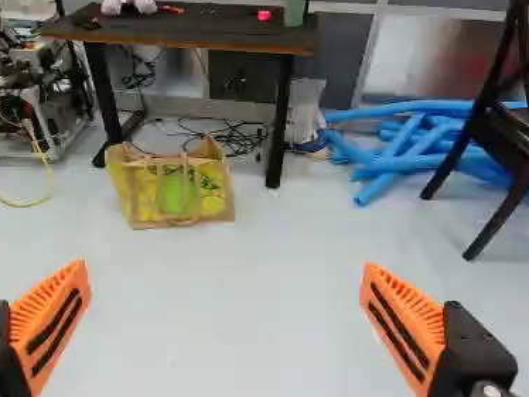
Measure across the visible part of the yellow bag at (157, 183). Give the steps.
Real span ≈ 45.8 cm
Opposite edges: (116, 188), (228, 177)
Apparent span = √((228 − 116)² + (188 − 177)²) = 113 px
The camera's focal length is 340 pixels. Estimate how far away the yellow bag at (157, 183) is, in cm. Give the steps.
Distance = focal length × real span / apparent span = 340 × 45.8 / 113 = 137.8 cm
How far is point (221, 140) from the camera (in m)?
1.934
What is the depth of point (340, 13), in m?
1.663
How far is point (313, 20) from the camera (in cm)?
143.6
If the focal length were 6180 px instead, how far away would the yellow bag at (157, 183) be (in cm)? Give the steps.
Distance = focal length × real span / apparent span = 6180 × 45.8 / 113 = 2504.8 cm
